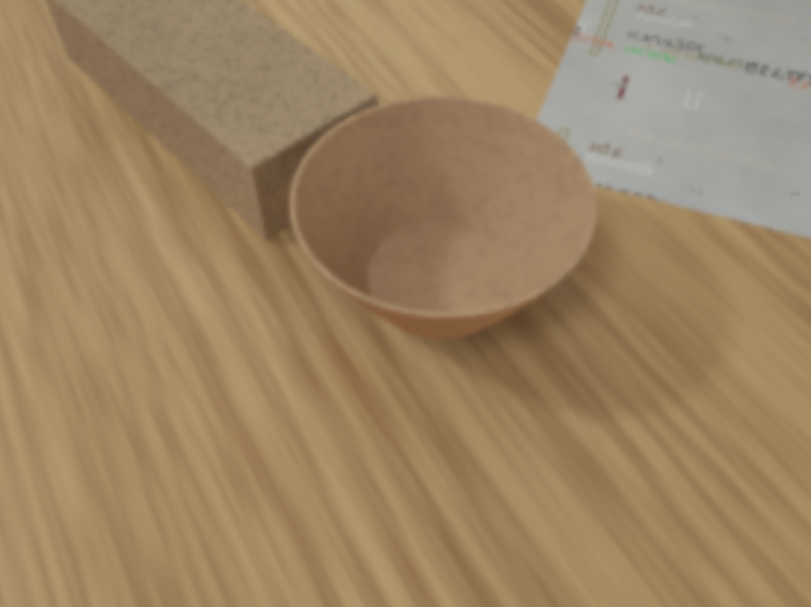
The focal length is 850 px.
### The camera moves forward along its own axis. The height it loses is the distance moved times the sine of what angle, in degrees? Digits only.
53

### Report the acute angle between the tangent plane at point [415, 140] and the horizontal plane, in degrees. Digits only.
63

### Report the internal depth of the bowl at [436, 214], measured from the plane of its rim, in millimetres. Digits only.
41

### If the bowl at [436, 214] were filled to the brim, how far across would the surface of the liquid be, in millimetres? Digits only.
94

